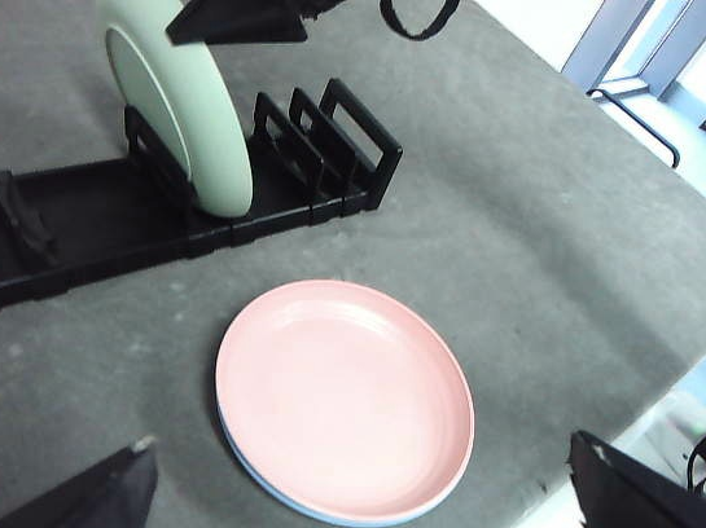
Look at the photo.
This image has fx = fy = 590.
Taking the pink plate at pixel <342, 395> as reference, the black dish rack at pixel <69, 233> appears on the left side in the photo.
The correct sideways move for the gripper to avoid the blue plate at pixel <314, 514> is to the right.
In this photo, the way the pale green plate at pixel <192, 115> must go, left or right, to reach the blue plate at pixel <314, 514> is right.
